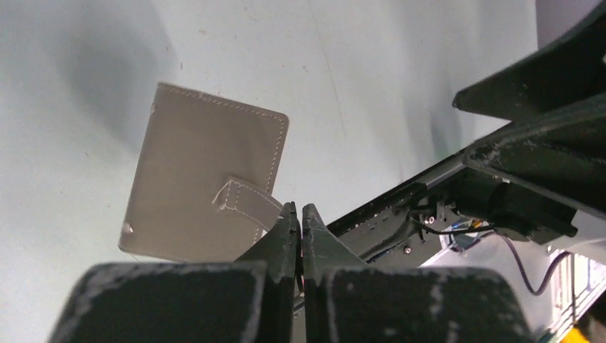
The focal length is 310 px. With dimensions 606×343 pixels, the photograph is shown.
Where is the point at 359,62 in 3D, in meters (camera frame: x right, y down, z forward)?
(0.064, -0.131, 0.368)

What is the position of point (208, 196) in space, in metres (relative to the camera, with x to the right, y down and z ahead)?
(-0.057, 0.014, 0.182)

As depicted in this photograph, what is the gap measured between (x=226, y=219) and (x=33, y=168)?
0.594 ft

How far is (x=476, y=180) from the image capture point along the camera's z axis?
455 mm

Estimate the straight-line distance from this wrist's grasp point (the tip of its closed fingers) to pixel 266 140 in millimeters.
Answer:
56

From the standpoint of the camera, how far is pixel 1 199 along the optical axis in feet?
0.770

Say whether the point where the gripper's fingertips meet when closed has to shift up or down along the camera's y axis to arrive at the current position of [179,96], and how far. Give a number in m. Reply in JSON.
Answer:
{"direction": "up", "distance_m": 0.062}

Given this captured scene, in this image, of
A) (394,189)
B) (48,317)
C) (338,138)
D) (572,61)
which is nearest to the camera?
(572,61)

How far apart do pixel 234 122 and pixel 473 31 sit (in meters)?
0.436

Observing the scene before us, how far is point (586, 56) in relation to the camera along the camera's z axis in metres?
0.198

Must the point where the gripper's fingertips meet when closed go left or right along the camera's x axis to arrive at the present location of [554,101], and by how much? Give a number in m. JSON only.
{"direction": "right", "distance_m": 0.178}

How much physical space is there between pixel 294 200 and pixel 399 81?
8.21 inches

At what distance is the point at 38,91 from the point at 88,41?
2.15 inches

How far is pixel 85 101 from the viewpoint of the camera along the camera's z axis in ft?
0.820

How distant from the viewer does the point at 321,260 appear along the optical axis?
8.0 centimetres

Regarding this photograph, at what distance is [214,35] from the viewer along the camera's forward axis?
0.289m

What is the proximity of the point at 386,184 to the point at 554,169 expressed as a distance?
0.270 meters

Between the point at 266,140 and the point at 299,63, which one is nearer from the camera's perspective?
the point at 266,140

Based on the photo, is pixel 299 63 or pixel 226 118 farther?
pixel 299 63

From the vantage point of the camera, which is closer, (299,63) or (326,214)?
(299,63)

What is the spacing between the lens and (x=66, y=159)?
250mm

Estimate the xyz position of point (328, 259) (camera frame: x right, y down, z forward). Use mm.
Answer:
(6, 23, 81)

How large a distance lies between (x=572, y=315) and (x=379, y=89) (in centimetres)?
83.9

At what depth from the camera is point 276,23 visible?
314 mm

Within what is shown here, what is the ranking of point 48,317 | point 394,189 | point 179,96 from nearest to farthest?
point 179,96, point 48,317, point 394,189

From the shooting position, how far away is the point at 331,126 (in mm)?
363

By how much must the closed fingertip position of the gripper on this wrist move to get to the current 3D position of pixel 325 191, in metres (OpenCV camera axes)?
(0.026, 0.005, 0.224)
